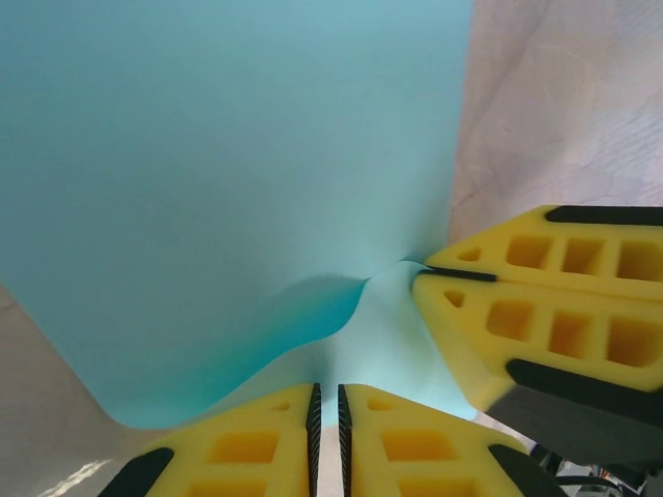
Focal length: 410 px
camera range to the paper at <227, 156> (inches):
2.7
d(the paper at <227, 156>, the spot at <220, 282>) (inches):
0.9
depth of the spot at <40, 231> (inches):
2.2
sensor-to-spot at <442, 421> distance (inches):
2.7
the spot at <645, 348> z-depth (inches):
3.3
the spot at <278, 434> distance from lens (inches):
2.7
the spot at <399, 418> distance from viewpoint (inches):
2.8
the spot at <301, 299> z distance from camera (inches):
3.7
